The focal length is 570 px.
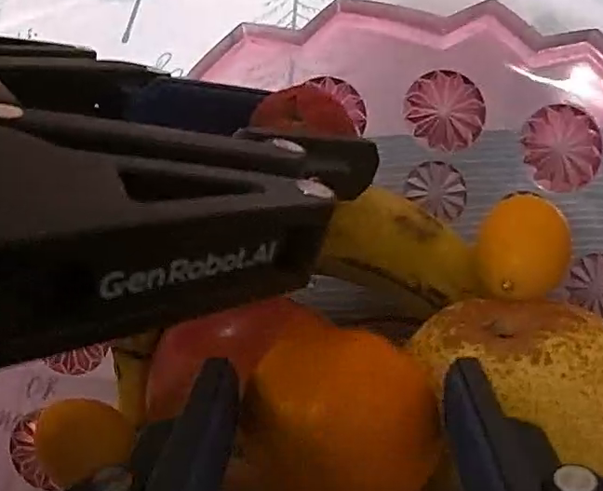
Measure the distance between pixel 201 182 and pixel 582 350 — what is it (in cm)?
9.6

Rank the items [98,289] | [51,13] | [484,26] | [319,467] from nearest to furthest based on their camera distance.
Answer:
[98,289] < [319,467] < [484,26] < [51,13]

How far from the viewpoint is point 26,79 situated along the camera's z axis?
0.125 metres

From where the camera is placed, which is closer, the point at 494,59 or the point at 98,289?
the point at 98,289

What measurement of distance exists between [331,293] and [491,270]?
61 millimetres

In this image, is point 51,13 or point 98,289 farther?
point 51,13

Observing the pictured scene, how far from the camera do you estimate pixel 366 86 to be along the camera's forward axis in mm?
196

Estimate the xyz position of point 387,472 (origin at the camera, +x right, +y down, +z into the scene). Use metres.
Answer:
(0.017, 0.046, 0.107)

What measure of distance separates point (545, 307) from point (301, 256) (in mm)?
81

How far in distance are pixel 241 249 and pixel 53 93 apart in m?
0.084

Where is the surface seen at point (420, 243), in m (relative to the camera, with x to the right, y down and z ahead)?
(0.037, 0.000, 0.177)

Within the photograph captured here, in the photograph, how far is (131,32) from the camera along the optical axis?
0.325m

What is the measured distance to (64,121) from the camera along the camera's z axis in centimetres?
8.9

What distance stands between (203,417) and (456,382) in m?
0.049

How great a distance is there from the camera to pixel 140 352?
18.6 cm

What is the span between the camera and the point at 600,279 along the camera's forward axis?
0.556ft

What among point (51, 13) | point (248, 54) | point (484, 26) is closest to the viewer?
point (484, 26)

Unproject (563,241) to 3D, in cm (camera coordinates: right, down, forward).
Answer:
(7.8, -0.1, 15.7)

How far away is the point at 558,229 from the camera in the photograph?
15.8 centimetres

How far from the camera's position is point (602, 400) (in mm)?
117

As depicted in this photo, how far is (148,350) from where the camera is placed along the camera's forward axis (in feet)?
0.607

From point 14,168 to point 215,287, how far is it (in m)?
0.034

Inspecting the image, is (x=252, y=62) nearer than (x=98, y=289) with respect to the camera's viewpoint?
No
